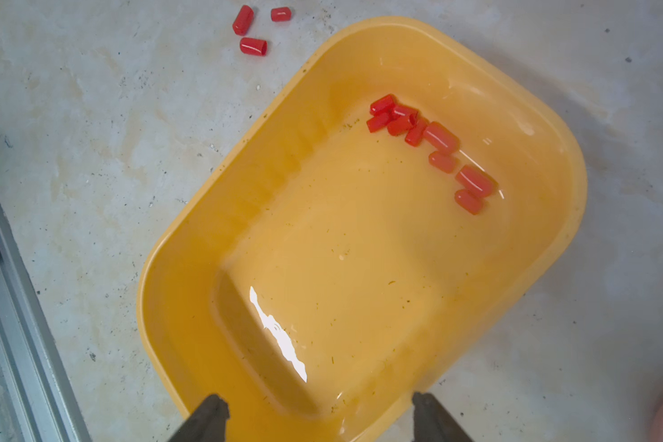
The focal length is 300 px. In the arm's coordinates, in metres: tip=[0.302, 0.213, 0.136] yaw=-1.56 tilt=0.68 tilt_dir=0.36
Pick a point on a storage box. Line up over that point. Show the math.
Storage box: at (363, 268)
Where the gripper would land: (370, 336)
Gap right in the picture ≈ -0.005 m
Gap up in the picture ≈ 0.044 m
Picture right, in the arm's axes = (cos(yaw), sin(yaw)) = (cos(-1.56), sin(-1.56)) = (0.011, -1.000)
Picture up, in the arm's axes = (-sin(yaw), cos(yaw)) = (1.000, 0.011)
Move = gap right · picture right + gap up · picture up = -0.005 · (0.011, -1.000) + 0.044 · (1.000, 0.011) = (0.044, 0.005) m
New position = tip + move = (0.302, 0.213) + (0.044, 0.005) = (0.346, 0.218) m
Distance to move = √(0.044² + 0.005²) = 0.044 m
Lined up already (within 0.02 m)? 0.044 ≥ 0.02, so no
